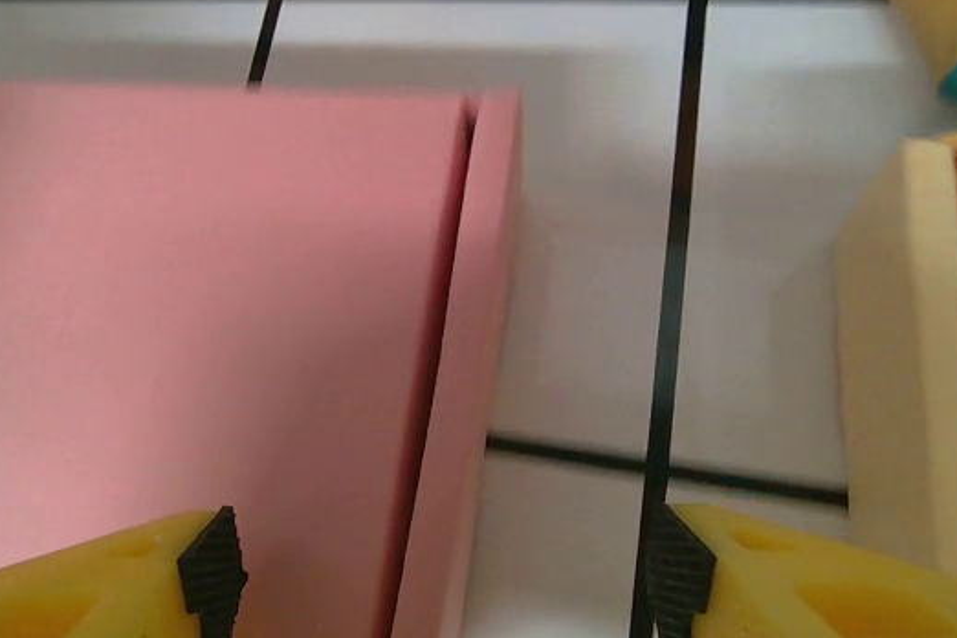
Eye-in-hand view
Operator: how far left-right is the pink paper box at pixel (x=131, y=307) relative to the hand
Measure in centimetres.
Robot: Left: 4.8 centimetres
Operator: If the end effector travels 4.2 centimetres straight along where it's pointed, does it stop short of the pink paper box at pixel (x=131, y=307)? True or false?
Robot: False
